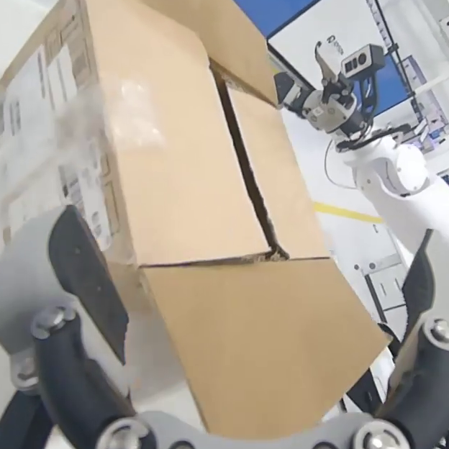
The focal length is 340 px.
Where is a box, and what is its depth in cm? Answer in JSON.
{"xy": [134, 109], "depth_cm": 23.7}
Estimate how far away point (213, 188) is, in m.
0.273
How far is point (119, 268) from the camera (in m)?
0.202
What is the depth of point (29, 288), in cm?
7.6
